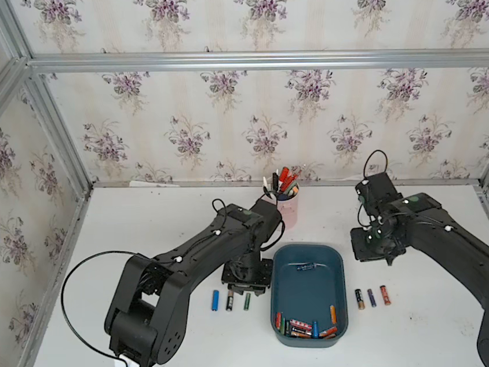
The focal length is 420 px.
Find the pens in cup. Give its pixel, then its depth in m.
(283, 186), 1.086 m
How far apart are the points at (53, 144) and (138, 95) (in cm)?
27.0
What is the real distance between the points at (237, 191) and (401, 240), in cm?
64.1
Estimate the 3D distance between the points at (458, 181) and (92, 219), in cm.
106.8
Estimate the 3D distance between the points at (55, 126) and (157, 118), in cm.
25.3
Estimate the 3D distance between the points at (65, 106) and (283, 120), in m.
0.56
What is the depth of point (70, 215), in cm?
120.7
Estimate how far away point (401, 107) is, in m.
1.10
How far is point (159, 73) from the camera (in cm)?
101.8
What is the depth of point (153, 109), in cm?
109.3
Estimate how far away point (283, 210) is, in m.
1.06
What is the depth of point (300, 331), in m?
0.93
